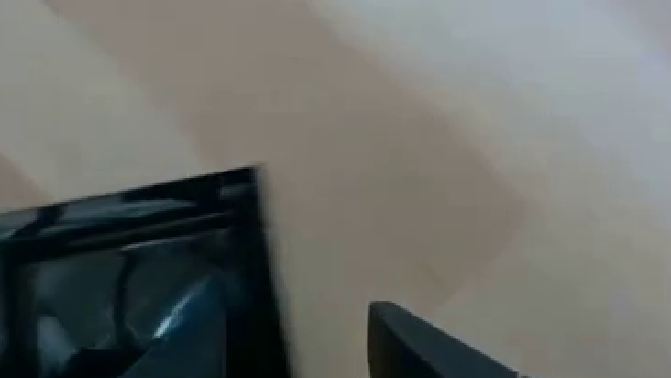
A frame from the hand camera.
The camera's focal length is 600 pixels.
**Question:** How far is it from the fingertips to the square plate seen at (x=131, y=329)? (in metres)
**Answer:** About 0.038 meters

